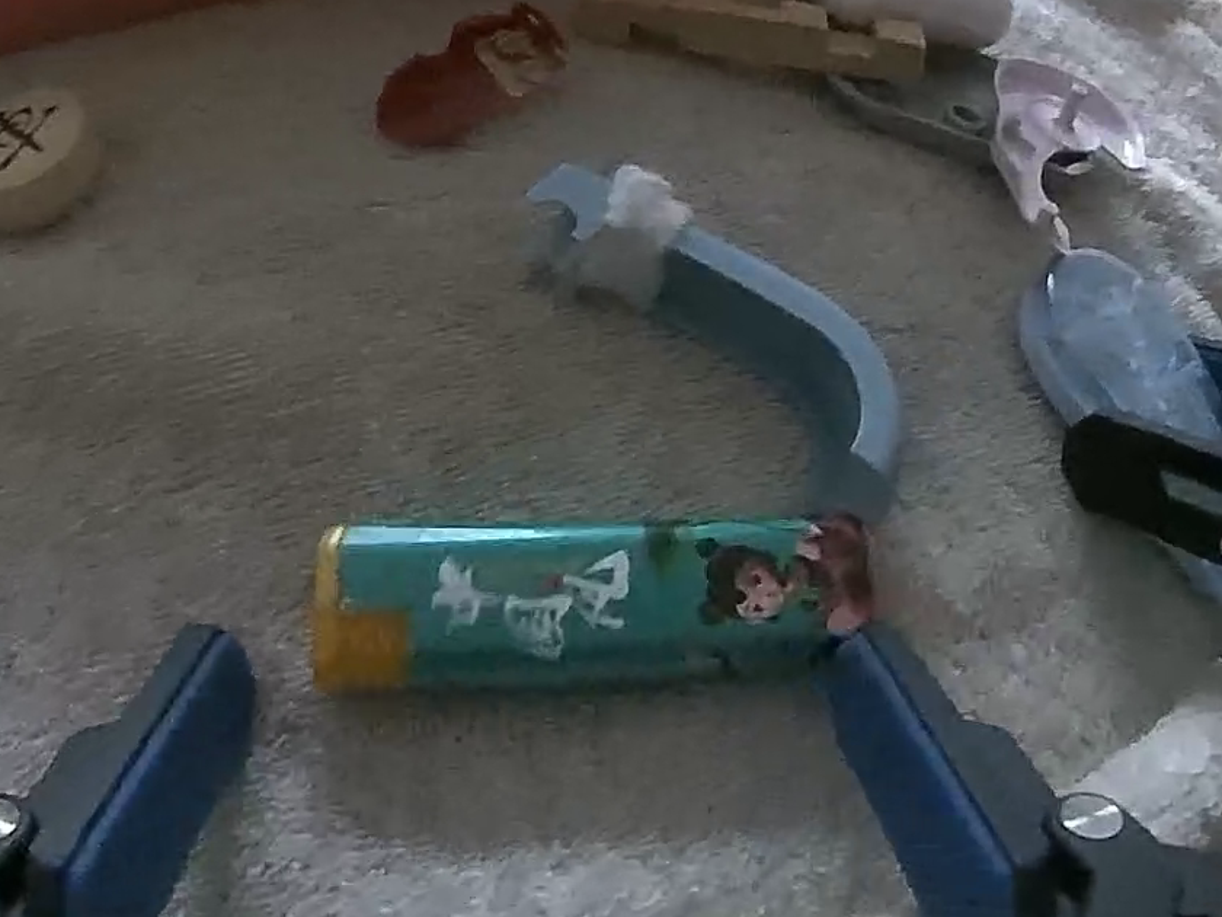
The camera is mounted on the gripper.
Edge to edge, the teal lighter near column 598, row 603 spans 2 centimetres.
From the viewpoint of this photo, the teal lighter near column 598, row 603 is 11 centimetres away.
